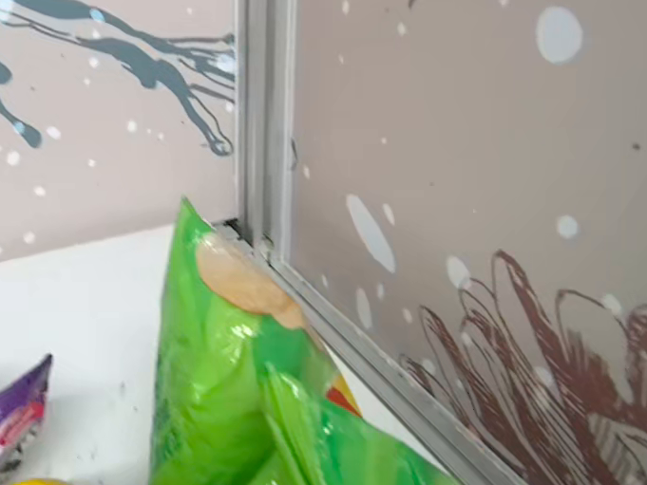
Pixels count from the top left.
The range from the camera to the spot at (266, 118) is 569 millimetres.
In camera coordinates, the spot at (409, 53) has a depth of 415 millimetres.
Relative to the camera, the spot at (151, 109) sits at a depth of 535 millimetres.
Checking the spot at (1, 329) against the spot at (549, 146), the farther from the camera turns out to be the spot at (1, 329).
